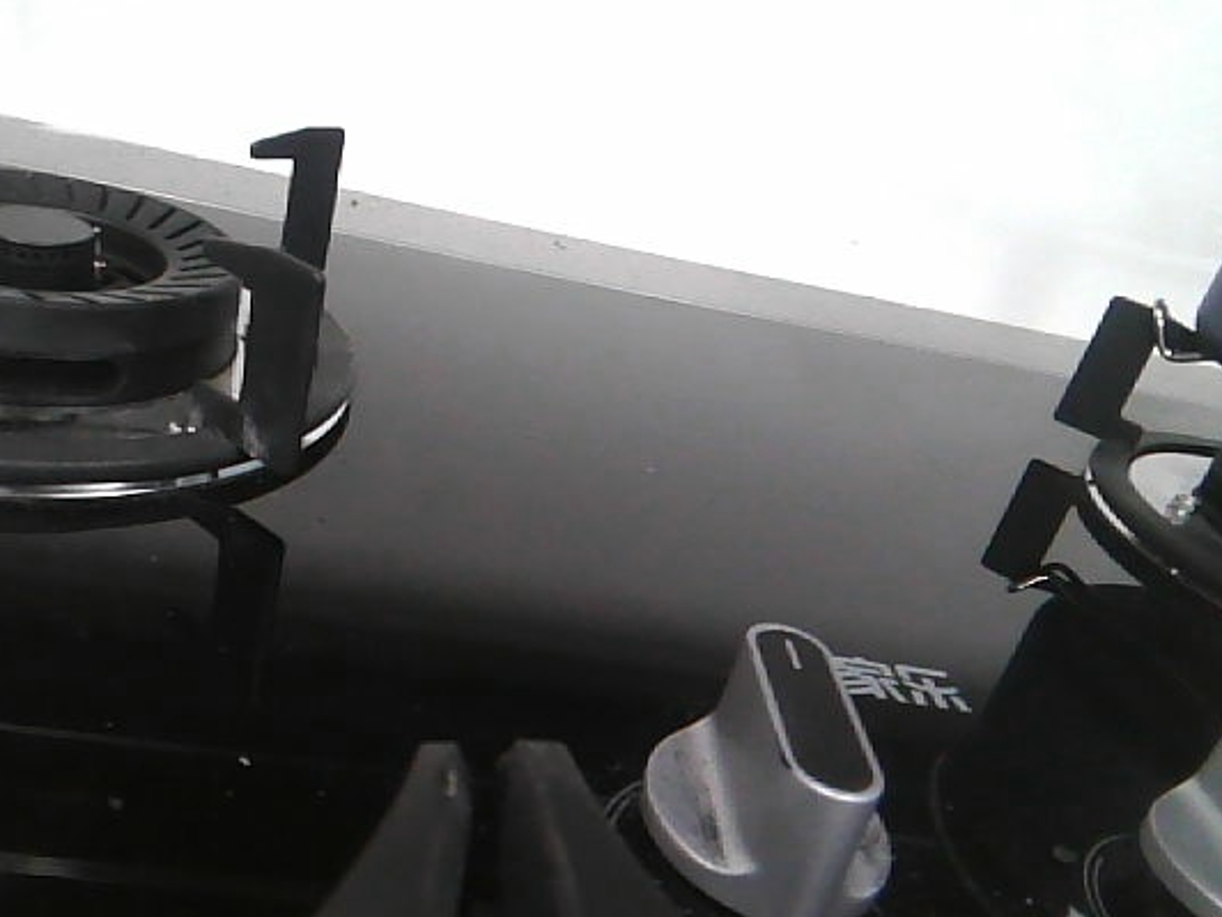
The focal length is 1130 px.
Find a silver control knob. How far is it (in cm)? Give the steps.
Pixel: (761, 791)
Edges: (709, 893), (855, 710)
Size in the image = sqrt((855 - 709)**2 + (893 - 710)**2) = 234 px
Real size ~ 3.8 cm
Depth = focal length * real size / size in the image = 1130 * 3.8 / 234 = 18.4 cm
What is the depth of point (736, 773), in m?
0.185
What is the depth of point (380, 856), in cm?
8.8
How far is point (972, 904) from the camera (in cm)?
20.7
